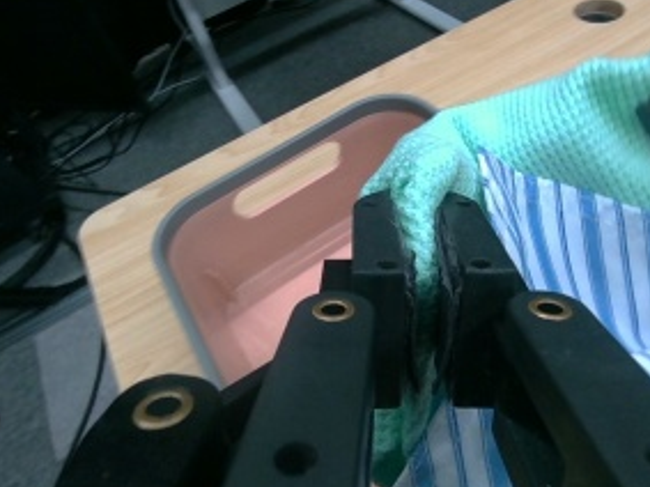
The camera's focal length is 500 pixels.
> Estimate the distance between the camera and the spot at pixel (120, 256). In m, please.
0.43 metres.
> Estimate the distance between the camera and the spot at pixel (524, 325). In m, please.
0.07 metres.
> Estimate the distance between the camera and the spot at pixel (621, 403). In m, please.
0.05 metres.
